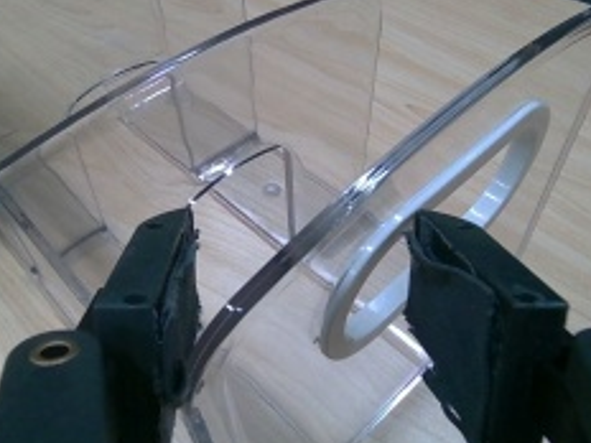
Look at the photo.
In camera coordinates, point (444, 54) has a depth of 14.8 inches.
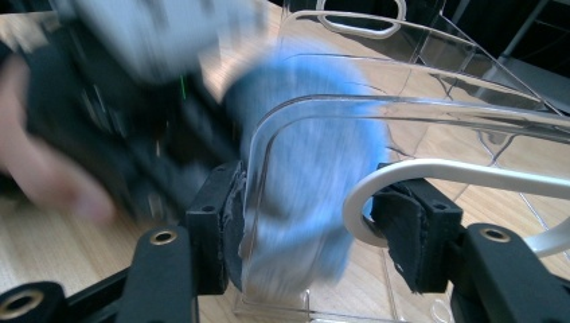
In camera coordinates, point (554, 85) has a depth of 62.1 inches.
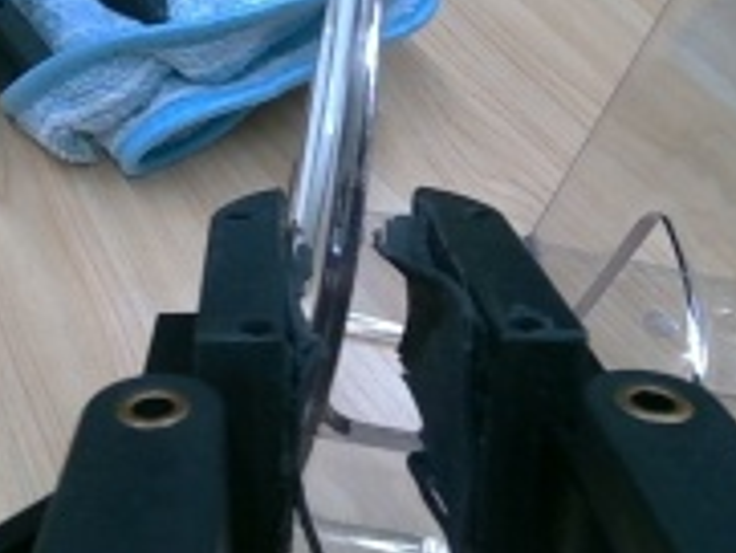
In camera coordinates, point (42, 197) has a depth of 10.2 inches.
